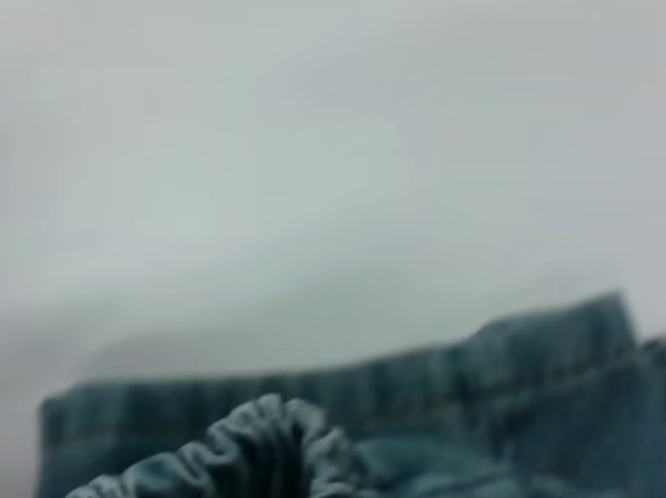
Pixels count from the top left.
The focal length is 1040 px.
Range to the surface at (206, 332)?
approx. 314 mm
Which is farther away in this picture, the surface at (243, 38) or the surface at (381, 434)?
the surface at (243, 38)
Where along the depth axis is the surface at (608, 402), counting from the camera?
approx. 287 mm
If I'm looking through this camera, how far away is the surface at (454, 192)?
approx. 339 mm
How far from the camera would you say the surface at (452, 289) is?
approx. 319 mm
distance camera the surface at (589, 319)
approx. 300 mm
